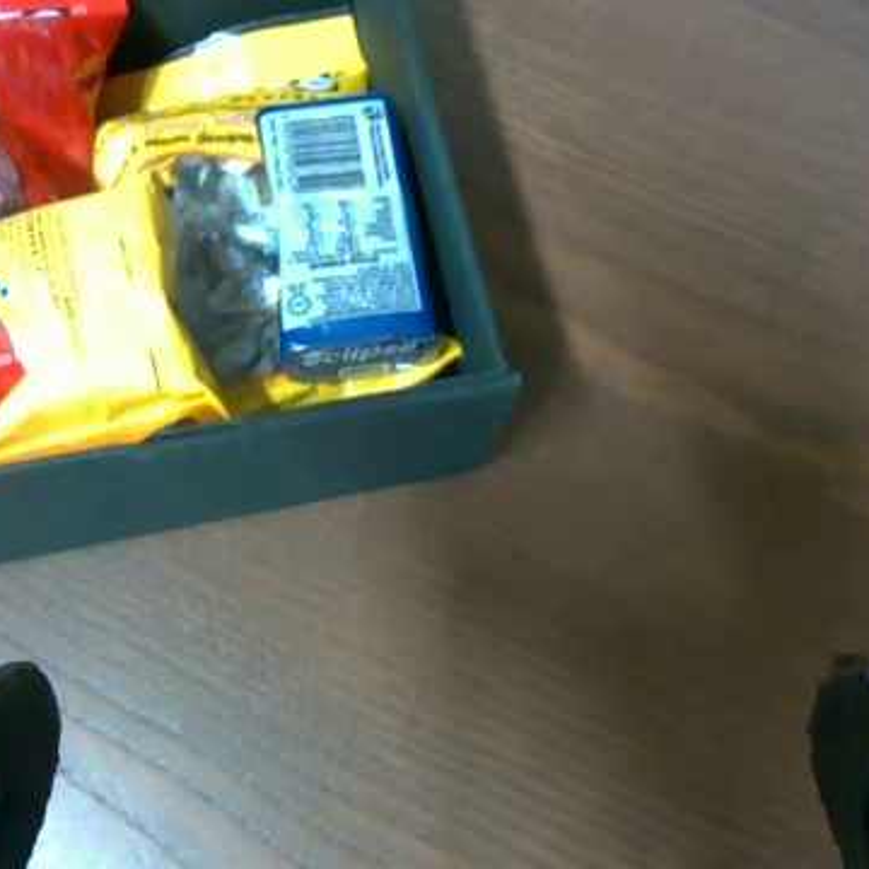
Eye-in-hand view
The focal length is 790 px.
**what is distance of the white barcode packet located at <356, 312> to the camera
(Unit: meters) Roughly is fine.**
Approximately 0.19 meters.

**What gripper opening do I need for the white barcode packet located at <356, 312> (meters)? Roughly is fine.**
Roughly 0.03 meters.

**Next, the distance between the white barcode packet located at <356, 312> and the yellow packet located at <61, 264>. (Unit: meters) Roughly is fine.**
Somewhere around 0.07 meters.

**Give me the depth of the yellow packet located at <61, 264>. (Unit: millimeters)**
Close to 179 millimeters.

